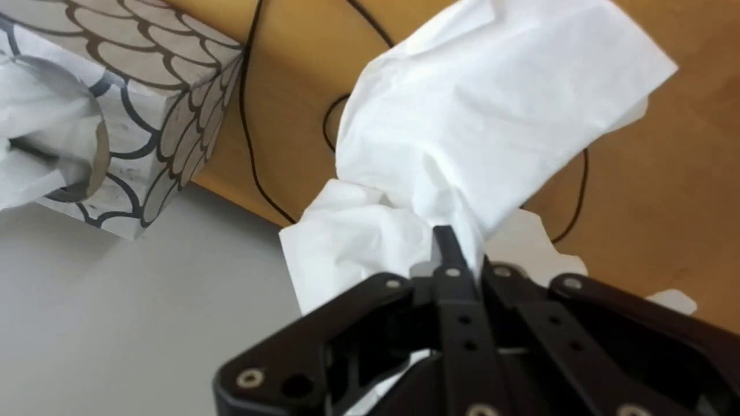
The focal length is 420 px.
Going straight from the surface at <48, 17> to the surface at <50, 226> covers 0.178 m.
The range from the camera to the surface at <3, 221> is 0.318 m.
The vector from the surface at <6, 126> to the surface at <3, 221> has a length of 0.173 m.
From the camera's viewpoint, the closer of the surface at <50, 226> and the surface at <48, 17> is the surface at <48, 17>.
